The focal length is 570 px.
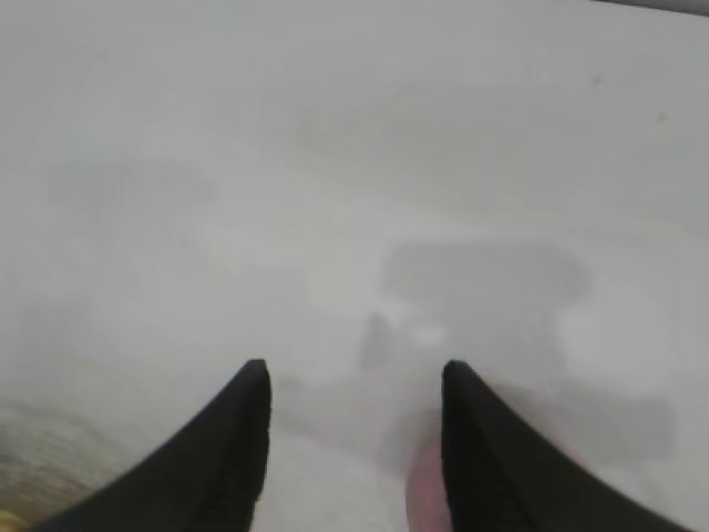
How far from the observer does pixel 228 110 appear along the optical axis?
0.291 meters

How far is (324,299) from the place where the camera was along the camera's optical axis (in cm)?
26.7

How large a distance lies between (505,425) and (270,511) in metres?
0.199

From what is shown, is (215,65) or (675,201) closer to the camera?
(675,201)

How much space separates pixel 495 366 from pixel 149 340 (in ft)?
0.551

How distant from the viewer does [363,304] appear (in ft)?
0.859

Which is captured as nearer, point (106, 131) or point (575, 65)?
point (575, 65)

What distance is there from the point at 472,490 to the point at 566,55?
0.713ft

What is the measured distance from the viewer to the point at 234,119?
0.290 m

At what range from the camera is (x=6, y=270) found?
0.310 meters

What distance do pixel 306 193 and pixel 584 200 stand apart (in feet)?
0.414

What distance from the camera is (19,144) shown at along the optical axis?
31.9 cm

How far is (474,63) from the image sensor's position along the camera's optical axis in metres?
0.266

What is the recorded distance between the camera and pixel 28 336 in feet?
0.987

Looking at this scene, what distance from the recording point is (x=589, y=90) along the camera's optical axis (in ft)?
0.831

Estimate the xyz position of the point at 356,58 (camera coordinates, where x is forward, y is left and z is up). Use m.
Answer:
(0.279, 0.001, 0.096)

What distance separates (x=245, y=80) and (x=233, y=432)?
23.7 centimetres

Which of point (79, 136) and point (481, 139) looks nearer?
point (481, 139)

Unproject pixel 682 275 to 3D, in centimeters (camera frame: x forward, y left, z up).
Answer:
(23.5, -13.3, -0.9)

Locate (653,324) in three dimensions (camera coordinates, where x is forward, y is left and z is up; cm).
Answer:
(23.5, -12.1, -2.9)

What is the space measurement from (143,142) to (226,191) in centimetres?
5.6
